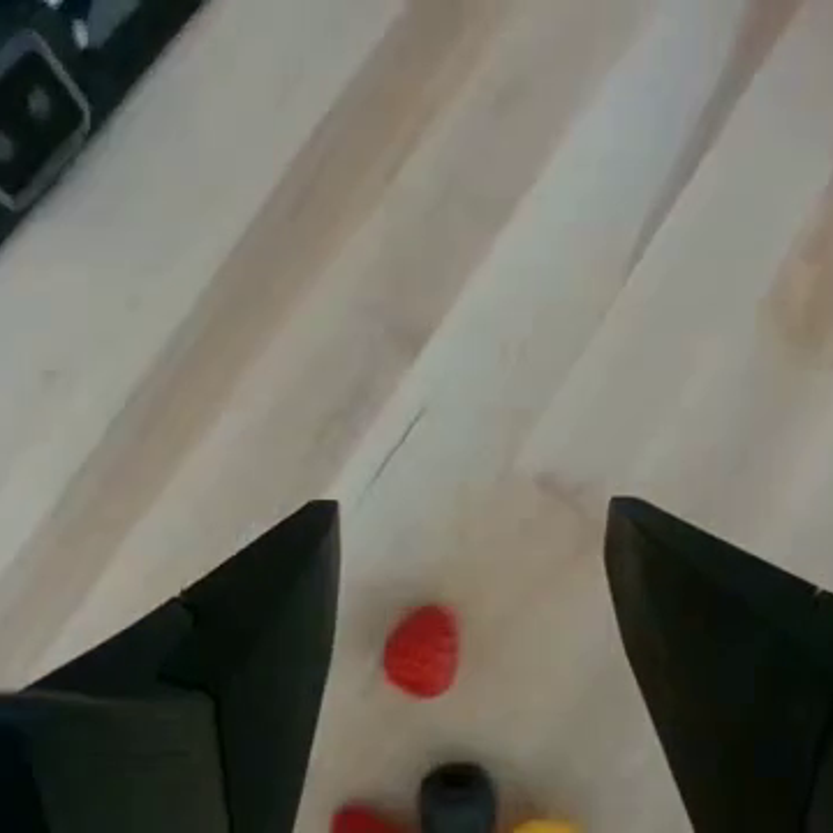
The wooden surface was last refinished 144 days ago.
Q1. Is the small red berry at 422,653 still farther away than 18 cm along the line the tool tip is pointing? Yes or no?
A1. No

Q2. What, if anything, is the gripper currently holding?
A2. The gripper is not holding anything, as its fingers are open and apart.

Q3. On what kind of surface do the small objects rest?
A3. The small objects rest on a pale wooden surface.

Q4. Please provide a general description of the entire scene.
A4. The photo shows a light wooden surface with diagonal bands of grain, viewed from above. Two dark gripper fingers extend inward from the lower left and lower right, and a few small colorful objects appear near the bottom center. Part of a dark object is visible in the upper left corner.

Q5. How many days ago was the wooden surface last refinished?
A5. The wooden surface was last refinished 144 days ago.

Q6. Vertically, in the gripper's view, how far is the small red berry at 422,653 from the jaws' center line? Tell me briefly.
A6. 9.5 cm down.

